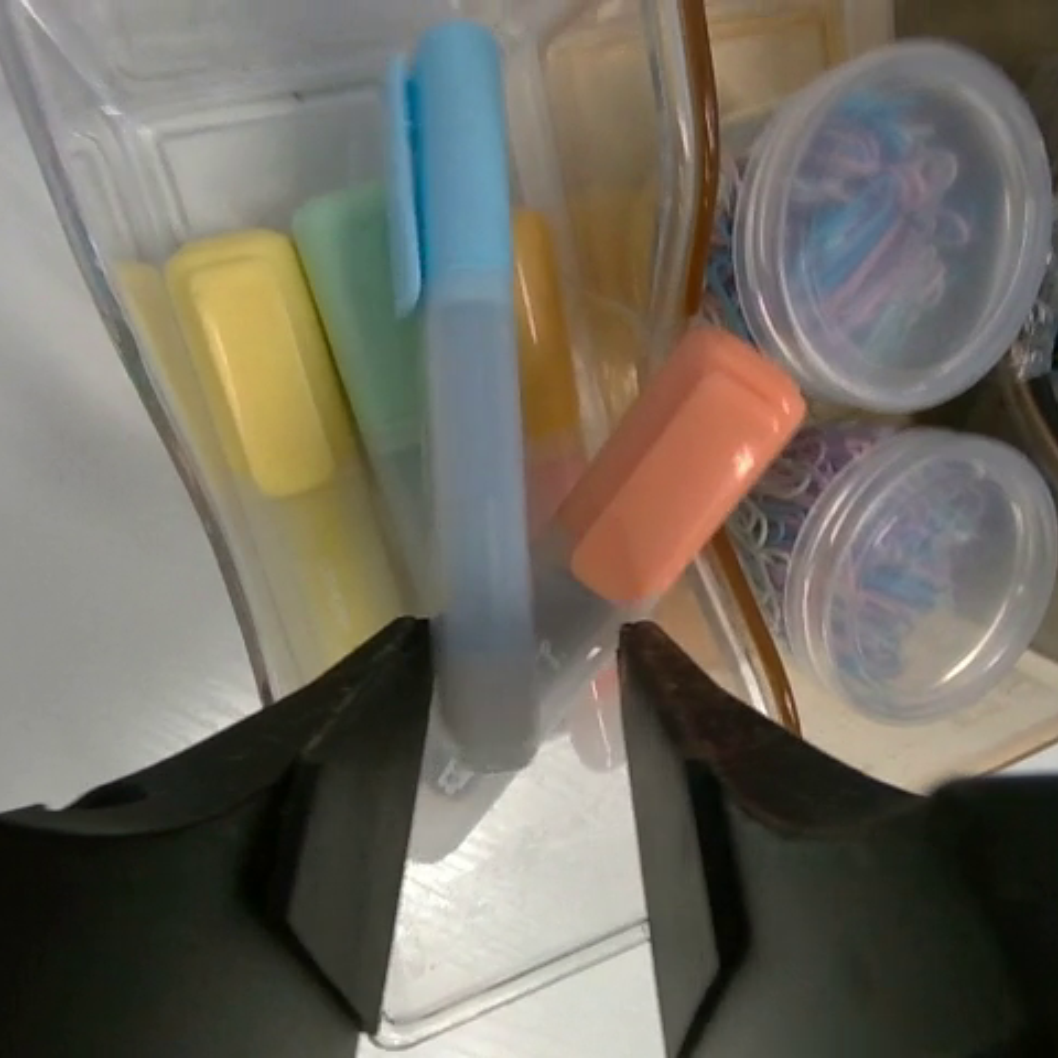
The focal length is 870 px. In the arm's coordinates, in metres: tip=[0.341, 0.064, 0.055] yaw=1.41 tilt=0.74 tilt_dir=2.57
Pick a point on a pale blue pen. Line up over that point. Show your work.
Pale blue pen: pixel (448, 155)
Where the gripper would land: (517, 635)
Offset right in the picture: about -0.011 m
Offset up in the picture: about 0.076 m
Picture right, in the arm's axes = (cos(yaw), sin(yaw)) = (cos(1.41), sin(1.41)) = (0.160, 0.987)
Picture up, in the arm's axes = (-sin(yaw), cos(yaw)) = (-0.987, 0.160)
Move = offset right * picture right + offset up * picture up = -0.011 * (0.160, 0.987) + 0.076 * (-0.987, 0.160) = (-0.077, 0.001) m
Goal = tip + move = (0.341, 0.064) + (-0.077, 0.001) = (0.264, 0.065) m
Distance to move = sqrt((-0.077)^2 + 0.001^2) = 0.077 m
Already lined up (within 0.02 m)? 0.077 >= 0.02, so no
